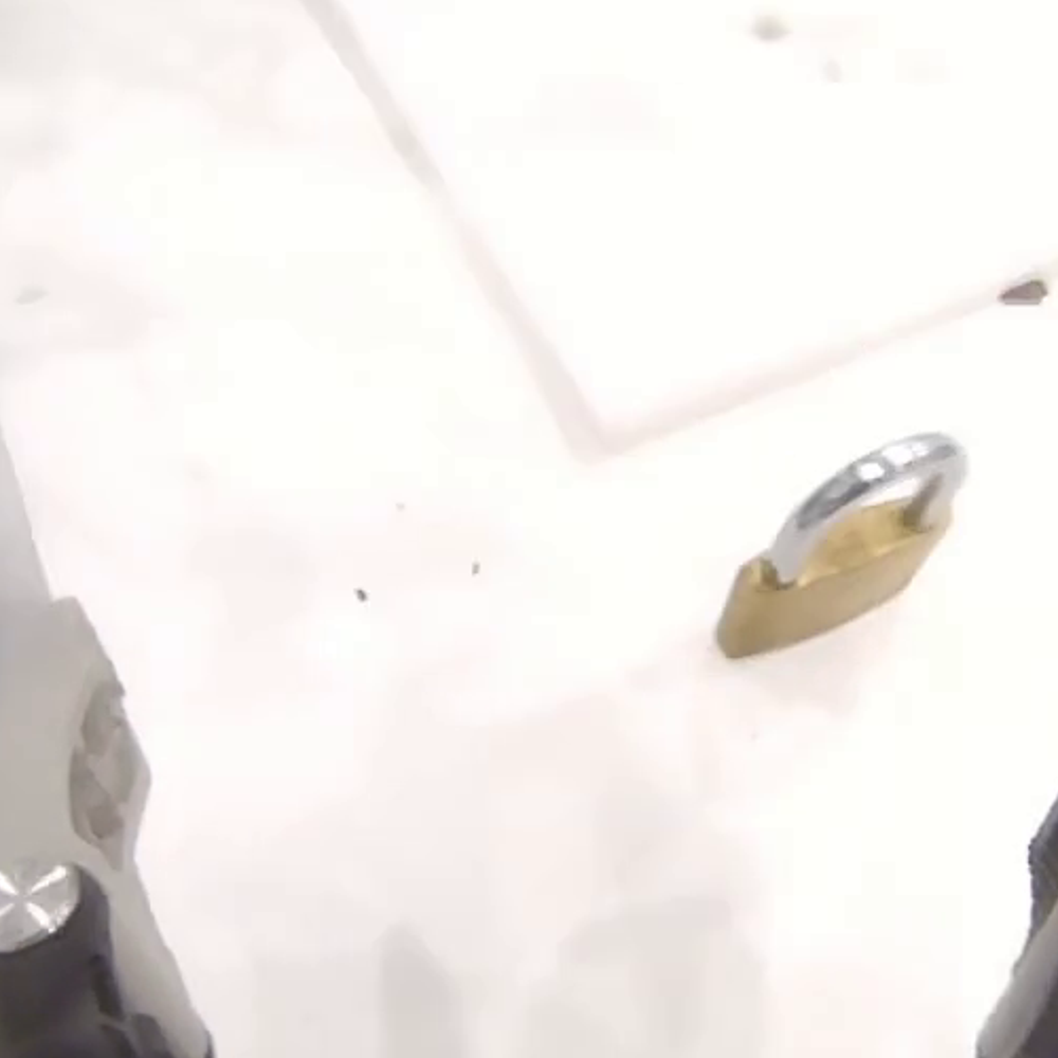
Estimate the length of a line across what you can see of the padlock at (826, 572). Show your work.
True span ≈ 6.2 cm
Endpoints: (739, 660), (955, 444)
Span in pixels = √((955 − 739)² + (660 − 444)²) = 305 px
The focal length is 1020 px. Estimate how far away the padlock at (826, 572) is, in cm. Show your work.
Distance = focal length × true span / span in pixels = 1020 × 6.2 / 305 = 20.7 cm
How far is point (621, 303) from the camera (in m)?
0.252
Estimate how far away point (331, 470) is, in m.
0.227
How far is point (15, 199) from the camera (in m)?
0.253
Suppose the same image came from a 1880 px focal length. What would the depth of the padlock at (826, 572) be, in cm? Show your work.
Distance = focal length × true span / span in pixels = 1880 × 6.2 / 305 = 38.2 cm
